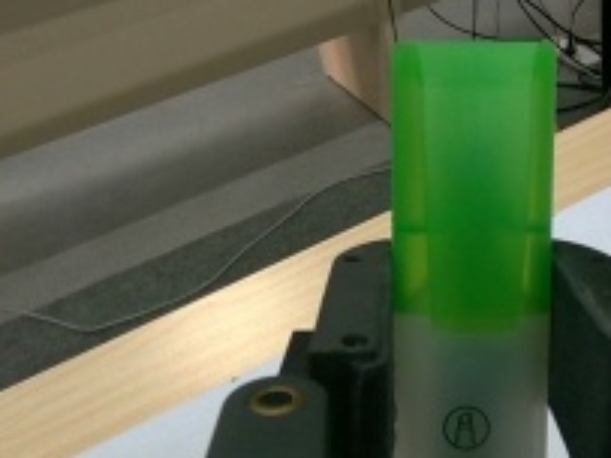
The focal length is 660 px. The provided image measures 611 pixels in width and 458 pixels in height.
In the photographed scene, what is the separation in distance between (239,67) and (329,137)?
0.45 m

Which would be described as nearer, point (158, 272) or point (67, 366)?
point (67, 366)

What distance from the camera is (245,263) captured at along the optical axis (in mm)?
1608

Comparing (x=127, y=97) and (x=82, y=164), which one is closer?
(x=127, y=97)

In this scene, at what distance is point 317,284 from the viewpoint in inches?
16.30

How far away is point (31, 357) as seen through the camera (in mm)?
1527

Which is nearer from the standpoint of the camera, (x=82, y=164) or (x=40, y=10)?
(x=40, y=10)

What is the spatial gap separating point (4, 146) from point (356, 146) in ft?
2.88

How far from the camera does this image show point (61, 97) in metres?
1.50

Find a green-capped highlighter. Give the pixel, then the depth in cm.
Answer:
(471, 326), 8.8 cm

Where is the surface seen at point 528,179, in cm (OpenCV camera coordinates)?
(3.0, -0.7, 8.5)

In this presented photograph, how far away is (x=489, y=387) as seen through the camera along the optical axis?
0.09 metres

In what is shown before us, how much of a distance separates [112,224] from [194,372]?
1570 millimetres

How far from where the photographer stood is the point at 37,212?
2.03 metres

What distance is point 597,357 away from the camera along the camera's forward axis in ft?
0.24

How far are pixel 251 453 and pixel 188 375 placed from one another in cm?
33.0

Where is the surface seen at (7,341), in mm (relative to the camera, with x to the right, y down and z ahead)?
(-657, 256, 1586)

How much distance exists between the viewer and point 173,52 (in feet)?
5.04
